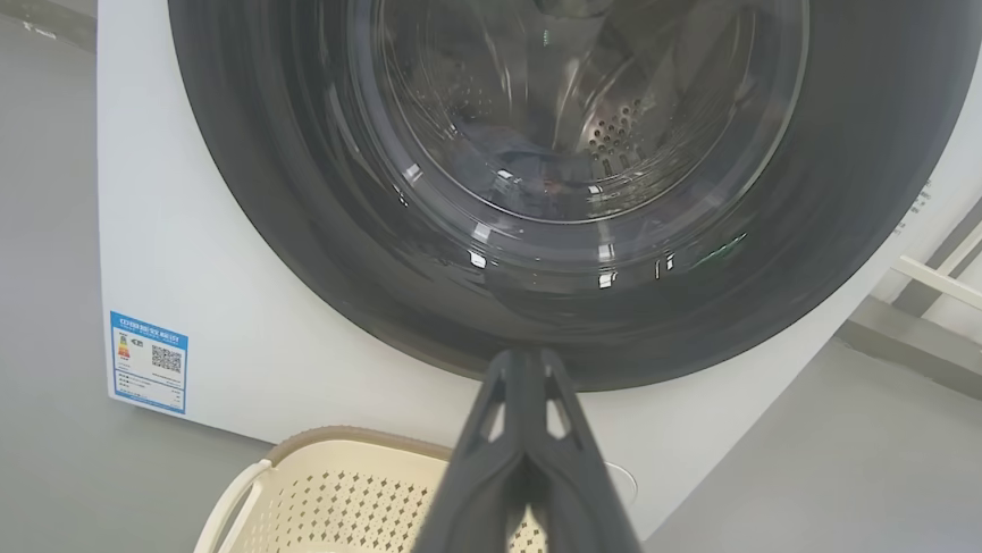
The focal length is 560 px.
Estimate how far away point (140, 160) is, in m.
0.389
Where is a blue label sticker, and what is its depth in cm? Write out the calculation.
Position in the image: (151, 349)
Opposite edges: (112, 361), (186, 365)
Size in the image = sqrt((186 - 112)**2 + (365 - 361)**2) = 74 px
Actual size ~ 7.0 cm
Depth = focal length * actual size / size in the image = 560 * 7.0 / 74 = 53.0 cm
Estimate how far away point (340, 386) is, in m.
0.510
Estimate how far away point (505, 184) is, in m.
0.419
